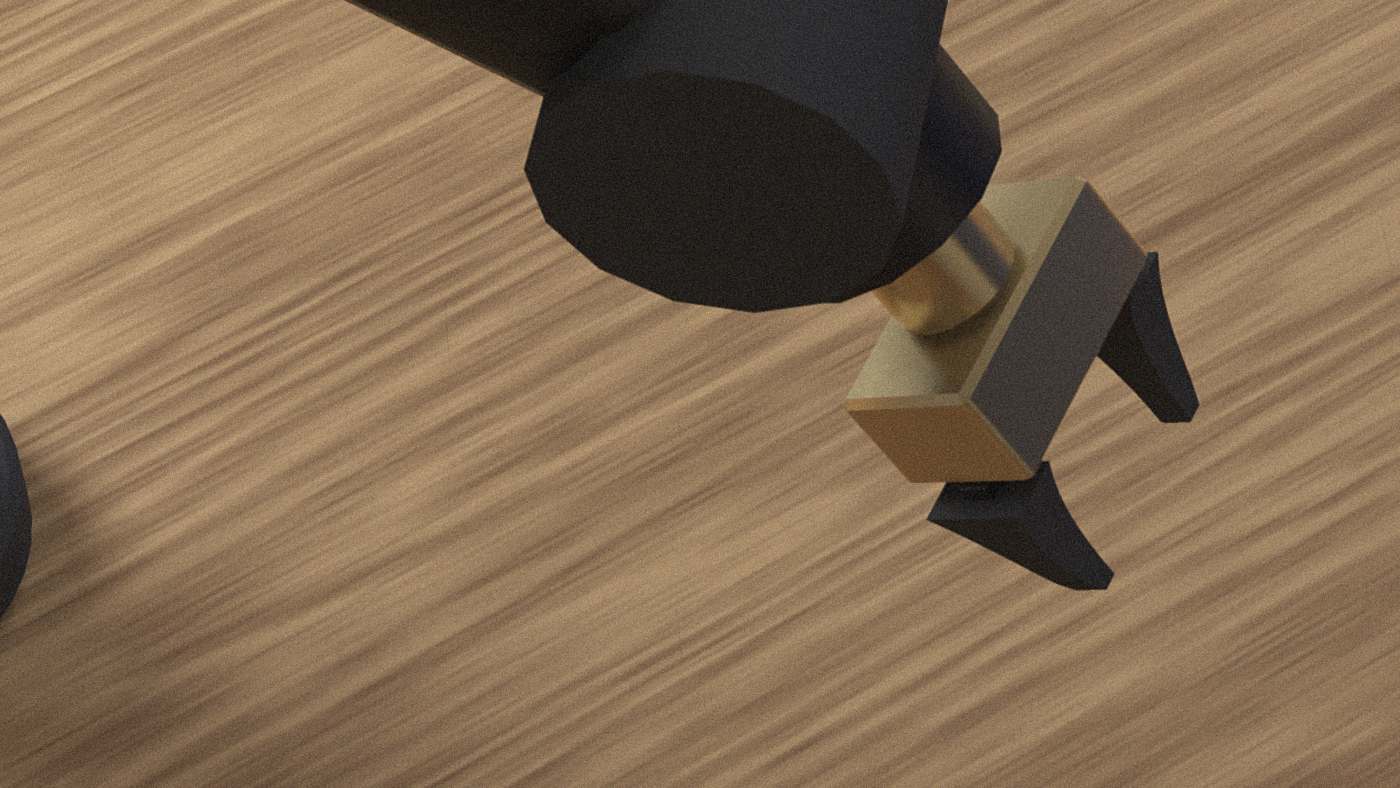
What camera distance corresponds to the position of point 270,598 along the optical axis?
1.458m

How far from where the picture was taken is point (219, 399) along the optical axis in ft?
4.944

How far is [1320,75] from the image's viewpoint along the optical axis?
1.593 m

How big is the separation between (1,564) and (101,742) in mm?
72

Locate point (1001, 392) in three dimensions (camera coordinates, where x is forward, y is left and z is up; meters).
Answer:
(1.208, -0.089, 0.000)

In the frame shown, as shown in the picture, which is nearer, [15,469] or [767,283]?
[767,283]

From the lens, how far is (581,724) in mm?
1428

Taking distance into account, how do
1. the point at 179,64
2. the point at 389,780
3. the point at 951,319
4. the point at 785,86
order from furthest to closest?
1. the point at 179,64
2. the point at 389,780
3. the point at 951,319
4. the point at 785,86

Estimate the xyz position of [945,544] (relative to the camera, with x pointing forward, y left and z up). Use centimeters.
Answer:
(147.0, -8.8, -5.4)

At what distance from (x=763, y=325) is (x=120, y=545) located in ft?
0.823

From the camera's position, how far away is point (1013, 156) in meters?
1.571

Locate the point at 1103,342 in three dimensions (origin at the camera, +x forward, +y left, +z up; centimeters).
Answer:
(124.3, -12.2, 1.6)

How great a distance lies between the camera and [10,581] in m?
1.446

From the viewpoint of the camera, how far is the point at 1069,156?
157.0cm

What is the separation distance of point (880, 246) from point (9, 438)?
0.431 meters

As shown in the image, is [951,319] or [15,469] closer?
[951,319]

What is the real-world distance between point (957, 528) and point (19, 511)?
0.374 metres

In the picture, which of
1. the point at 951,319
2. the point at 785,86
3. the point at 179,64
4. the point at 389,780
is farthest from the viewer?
the point at 179,64

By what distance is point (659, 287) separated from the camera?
118.7 cm

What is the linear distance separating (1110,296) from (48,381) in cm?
45.4

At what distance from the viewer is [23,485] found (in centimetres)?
145.5

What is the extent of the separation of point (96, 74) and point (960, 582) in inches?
15.85
